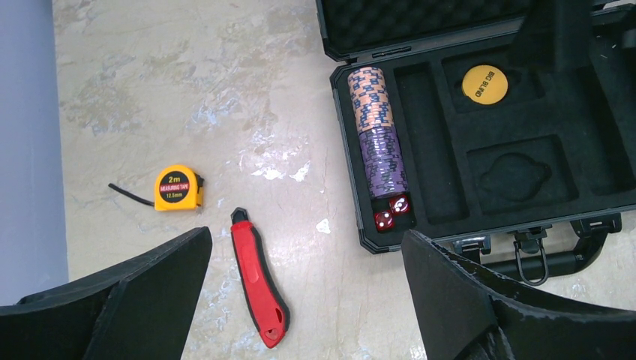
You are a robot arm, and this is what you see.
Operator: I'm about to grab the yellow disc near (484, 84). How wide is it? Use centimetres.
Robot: Around 4.7 cm across.
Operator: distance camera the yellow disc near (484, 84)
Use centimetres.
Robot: It's 35.3 cm away.
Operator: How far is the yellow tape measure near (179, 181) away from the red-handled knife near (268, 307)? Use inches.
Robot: Around 7.2 in.
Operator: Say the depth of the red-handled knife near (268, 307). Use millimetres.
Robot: Close to 353 mm.
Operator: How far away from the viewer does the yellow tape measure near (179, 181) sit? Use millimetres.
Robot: It's 394 mm away.
